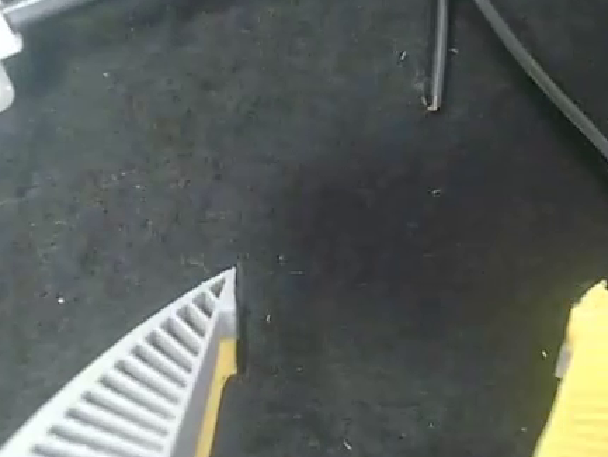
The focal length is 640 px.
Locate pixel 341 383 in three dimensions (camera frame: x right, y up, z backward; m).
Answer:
(0.009, -0.036, -0.150)

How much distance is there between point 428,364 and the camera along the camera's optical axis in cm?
15.0

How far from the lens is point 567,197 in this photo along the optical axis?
144mm

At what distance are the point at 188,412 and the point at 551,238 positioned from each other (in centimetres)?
9.3

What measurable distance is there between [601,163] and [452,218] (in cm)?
3.5

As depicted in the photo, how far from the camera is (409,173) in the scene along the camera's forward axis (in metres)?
0.141

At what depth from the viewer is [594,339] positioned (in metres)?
0.108

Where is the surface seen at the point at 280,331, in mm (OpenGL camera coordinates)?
(-5, -23, -147)

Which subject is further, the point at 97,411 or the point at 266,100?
the point at 266,100

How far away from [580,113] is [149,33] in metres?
0.095

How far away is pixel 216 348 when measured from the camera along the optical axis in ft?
0.359

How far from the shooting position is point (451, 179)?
5.58 inches

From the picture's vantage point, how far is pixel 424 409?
15.2 centimetres

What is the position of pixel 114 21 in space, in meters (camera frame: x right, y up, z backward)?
(-0.040, 0.043, -0.133)

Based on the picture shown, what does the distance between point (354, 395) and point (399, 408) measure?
0.011m

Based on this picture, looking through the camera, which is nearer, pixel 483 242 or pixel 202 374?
pixel 202 374

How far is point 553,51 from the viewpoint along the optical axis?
0.138 m

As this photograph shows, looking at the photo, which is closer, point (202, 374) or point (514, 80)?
point (202, 374)

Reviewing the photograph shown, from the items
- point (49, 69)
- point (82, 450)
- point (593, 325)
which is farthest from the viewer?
point (49, 69)

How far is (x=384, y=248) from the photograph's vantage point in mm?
144

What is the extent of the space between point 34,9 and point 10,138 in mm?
28

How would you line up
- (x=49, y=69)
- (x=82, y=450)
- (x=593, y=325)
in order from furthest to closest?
1. (x=49, y=69)
2. (x=593, y=325)
3. (x=82, y=450)

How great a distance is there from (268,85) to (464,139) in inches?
1.76
